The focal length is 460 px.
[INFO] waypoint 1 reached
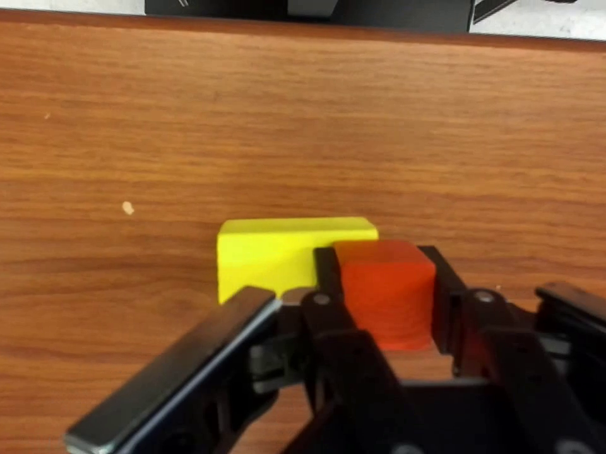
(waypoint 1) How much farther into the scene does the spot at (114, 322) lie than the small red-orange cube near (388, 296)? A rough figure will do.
3 inches
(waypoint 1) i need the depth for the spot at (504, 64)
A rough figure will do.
8 inches
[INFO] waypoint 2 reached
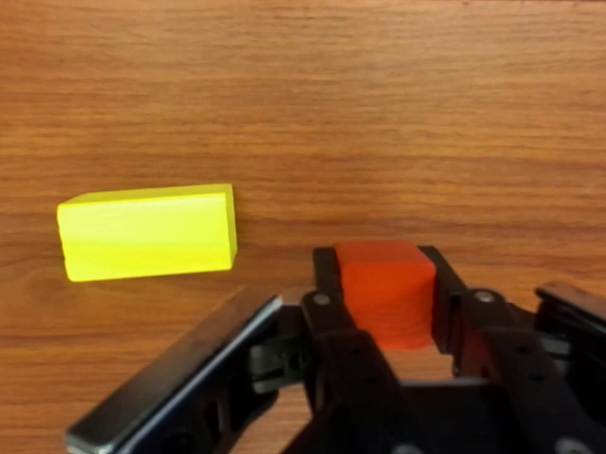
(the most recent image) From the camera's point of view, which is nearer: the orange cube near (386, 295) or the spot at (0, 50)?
The orange cube near (386, 295)
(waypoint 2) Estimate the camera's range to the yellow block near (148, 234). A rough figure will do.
7 inches
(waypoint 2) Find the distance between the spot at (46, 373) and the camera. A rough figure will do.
9 inches
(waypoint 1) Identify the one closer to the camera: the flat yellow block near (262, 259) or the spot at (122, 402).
The spot at (122, 402)
